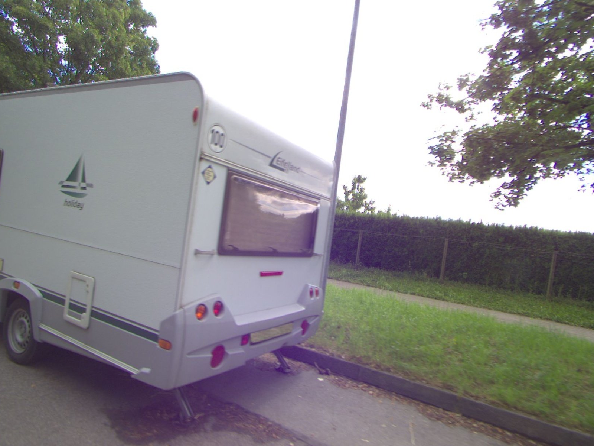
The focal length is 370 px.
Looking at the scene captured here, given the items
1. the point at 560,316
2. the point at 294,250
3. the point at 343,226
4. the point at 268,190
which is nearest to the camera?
the point at 268,190

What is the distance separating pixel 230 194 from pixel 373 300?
15.8ft

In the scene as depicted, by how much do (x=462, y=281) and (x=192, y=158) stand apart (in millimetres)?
12532

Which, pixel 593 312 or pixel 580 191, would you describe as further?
pixel 593 312

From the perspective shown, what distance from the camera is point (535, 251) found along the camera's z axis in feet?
38.8

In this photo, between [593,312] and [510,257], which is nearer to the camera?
[593,312]

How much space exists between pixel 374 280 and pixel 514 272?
183 inches

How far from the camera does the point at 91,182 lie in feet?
9.77

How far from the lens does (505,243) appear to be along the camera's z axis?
12.3 meters

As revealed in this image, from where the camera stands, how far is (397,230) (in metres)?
14.2

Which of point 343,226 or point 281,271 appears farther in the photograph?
point 343,226

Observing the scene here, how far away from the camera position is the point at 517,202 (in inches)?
285

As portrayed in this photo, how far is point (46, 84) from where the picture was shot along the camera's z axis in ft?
11.1

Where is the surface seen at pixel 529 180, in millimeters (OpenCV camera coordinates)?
(4332, -771, 6746)

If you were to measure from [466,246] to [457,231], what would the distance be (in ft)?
1.98

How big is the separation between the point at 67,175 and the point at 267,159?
1.70m

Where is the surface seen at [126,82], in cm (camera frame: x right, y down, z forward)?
(-129, -103, 284)

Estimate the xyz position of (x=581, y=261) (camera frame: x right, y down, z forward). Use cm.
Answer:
(889, 115, 1120)

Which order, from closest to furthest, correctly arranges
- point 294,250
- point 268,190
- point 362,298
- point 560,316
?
point 268,190, point 294,250, point 362,298, point 560,316

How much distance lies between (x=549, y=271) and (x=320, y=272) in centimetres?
1093

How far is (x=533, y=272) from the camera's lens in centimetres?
1186

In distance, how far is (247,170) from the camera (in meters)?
2.77

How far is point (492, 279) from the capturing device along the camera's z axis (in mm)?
12433
